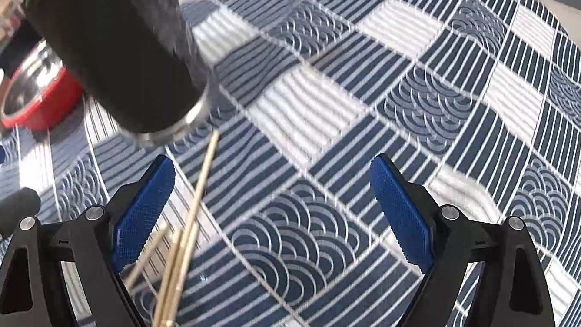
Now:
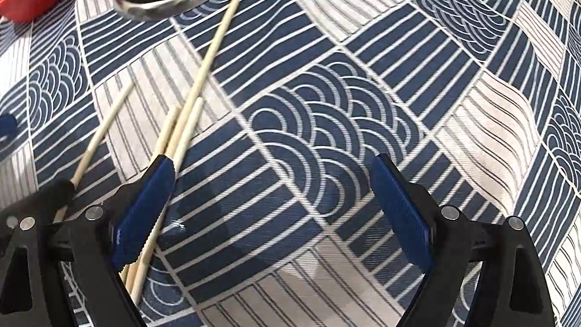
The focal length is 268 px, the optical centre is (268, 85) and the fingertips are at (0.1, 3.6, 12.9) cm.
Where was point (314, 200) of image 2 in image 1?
[282, 293]
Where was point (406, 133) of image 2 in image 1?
[357, 241]
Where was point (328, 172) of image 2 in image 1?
[292, 274]
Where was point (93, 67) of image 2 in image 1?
[109, 188]
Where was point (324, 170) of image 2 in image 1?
[289, 272]
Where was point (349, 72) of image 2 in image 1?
[310, 195]
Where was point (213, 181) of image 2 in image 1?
[208, 284]
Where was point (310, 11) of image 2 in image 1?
[277, 141]
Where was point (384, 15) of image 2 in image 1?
[344, 133]
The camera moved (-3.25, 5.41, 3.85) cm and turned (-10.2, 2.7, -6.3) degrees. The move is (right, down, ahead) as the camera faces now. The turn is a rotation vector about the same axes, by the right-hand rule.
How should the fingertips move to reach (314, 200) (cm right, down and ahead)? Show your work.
In image 1: (282, 293)
Lens distortion: too large to triangulate
Depth by eye: about 11.5 cm
Right of the camera: about 2.1 cm
Down from the camera: about 5.3 cm
From the fingertips = (right, down, depth) - fingertips = (2.1, 5.3, 11.5) - (0.1, 3.6, 12.9) = (2.0, 1.7, -1.4) cm
Between the fingers? maybe
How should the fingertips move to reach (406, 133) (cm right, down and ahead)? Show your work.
In image 1: (357, 241)
Lens distortion: noticeable, but triangulation still works here
With the camera's turn undone = (357, 241) rotated by (10.2, -2.7, 6.3) degrees = (323, 188)
Shift in x = 323 - 406 = -83 px
Pixels from centre = 323 - 268 = 55 px
Depth = (focal length * move right - pixels from centre * move ahead) / shift = (268 * (-3.25) - 55 * 3.85) / (-83) = (-871 - 211.75) / (-83) = -1082.75 / (-83) = 13.0 cm
Right of the camera: about 7.5 cm
Down from the camera: about 2.6 cm
From the fingertips = (right, down, depth) - fingertips = (7.5, 2.6, 13.0) - (0.1, 3.6, 12.9) = (7.4, -1.0, 0.1) cm
Between the fingers? no
